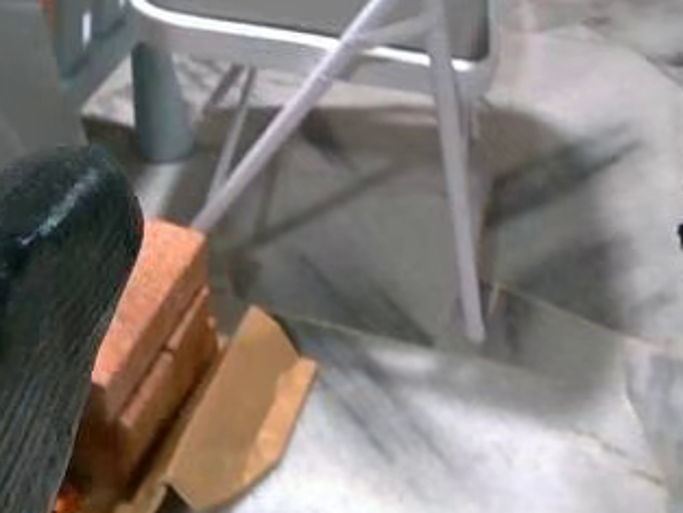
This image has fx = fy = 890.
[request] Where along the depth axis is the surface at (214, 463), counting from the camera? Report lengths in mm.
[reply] 877 millimeters.
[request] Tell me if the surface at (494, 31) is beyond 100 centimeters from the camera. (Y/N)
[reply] N.
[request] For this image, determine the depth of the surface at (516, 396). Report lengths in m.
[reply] 1.007 meters.
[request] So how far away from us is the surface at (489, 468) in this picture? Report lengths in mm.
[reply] 946 millimeters.
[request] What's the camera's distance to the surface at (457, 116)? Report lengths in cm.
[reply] 81.7 centimeters.
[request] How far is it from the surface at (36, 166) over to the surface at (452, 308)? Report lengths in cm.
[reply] 100.8 centimeters.
